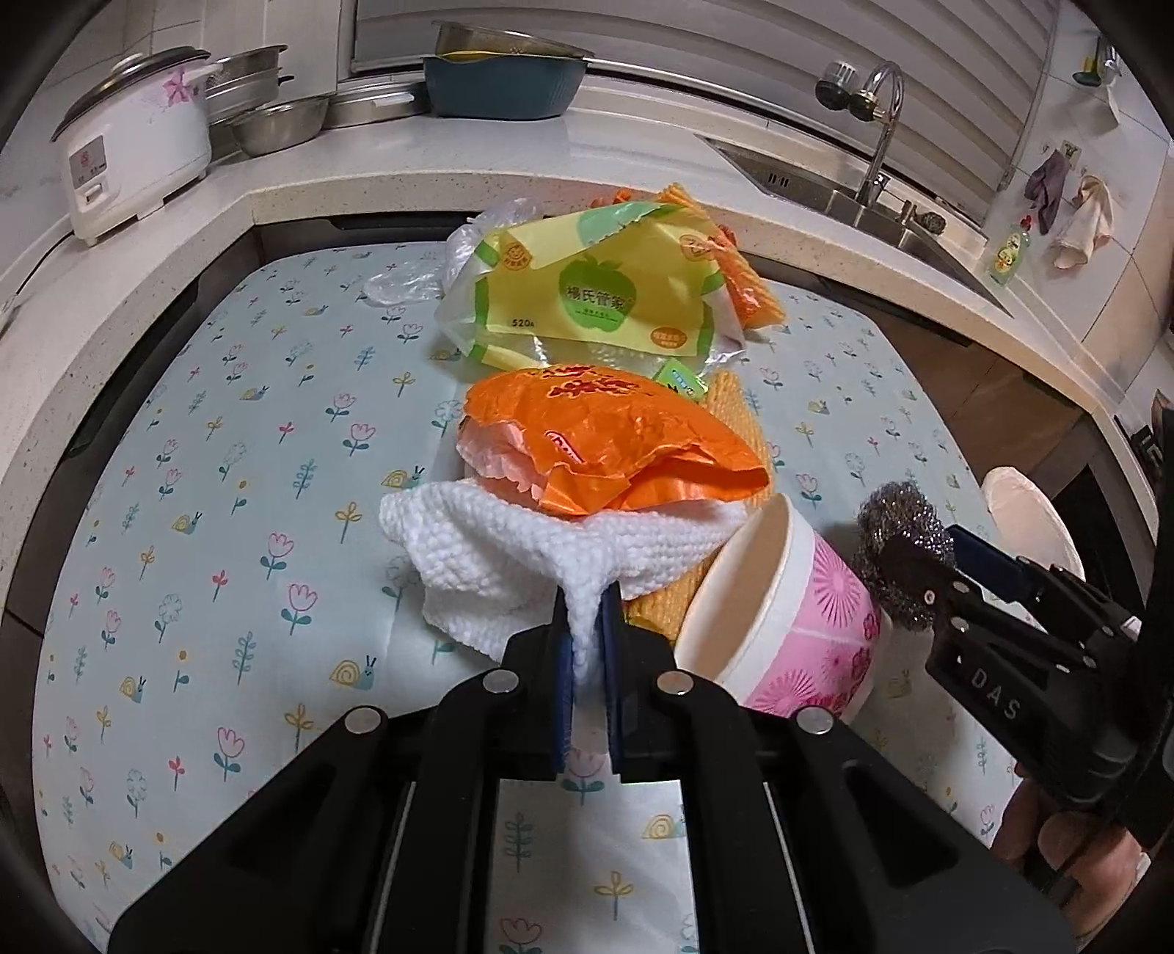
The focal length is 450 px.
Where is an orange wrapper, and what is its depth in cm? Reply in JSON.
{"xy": [585, 439], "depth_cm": 13.6}
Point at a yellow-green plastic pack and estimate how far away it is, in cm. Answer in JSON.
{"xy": [613, 286], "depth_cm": 23.7}
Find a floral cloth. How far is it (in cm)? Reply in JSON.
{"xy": [234, 601], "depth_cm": 15.5}
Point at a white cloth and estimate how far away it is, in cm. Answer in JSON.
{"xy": [491, 561], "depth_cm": 12.9}
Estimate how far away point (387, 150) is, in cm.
36.4
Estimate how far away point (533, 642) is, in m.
0.094
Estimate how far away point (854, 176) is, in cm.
73.2
